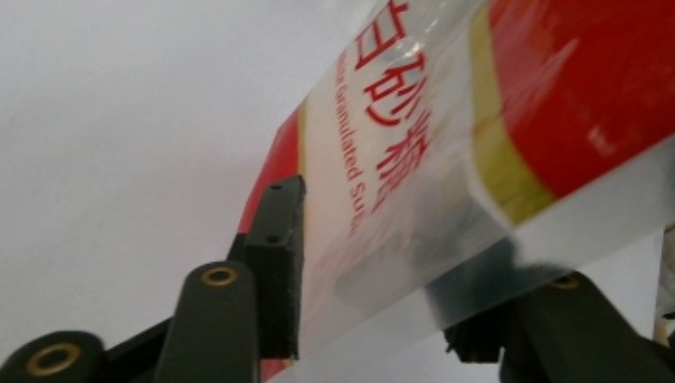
For the spot at pixel (x=570, y=160) versus the spot at pixel (x=439, y=320), closer to the camera is the spot at pixel (x=570, y=160).
distance from the spot at pixel (x=235, y=99) to the spot at pixel (x=341, y=151) is roughly 14.1 cm
Of the pair the spot at pixel (x=491, y=272) and the spot at pixel (x=181, y=29), the one farther out is the spot at pixel (x=181, y=29).
The range from the camera to the spot at pixel (x=466, y=345) is 8.0 cm.
The depth of the spot at pixel (x=341, y=151) is 10.8 cm.
Along the camera's viewing axis, the spot at pixel (x=235, y=99) is 23.1 cm out.
